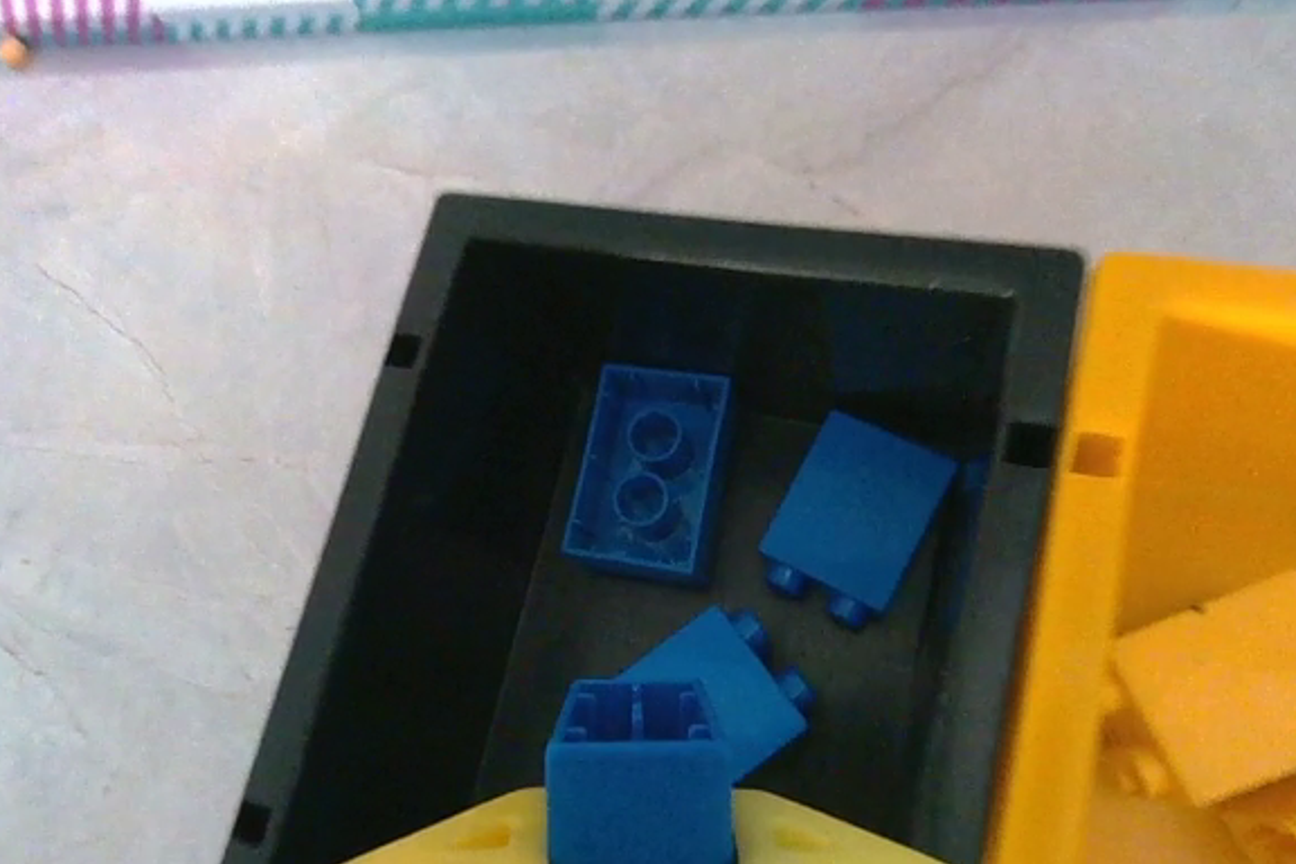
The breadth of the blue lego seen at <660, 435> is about 0.033 m.
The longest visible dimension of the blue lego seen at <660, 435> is 0.049 m.
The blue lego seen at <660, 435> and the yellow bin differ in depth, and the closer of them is the yellow bin.
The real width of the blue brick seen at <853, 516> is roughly 0.030 m.
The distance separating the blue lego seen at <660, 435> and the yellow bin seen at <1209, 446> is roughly 0.114 m.
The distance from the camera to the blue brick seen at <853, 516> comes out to 0.200 m.
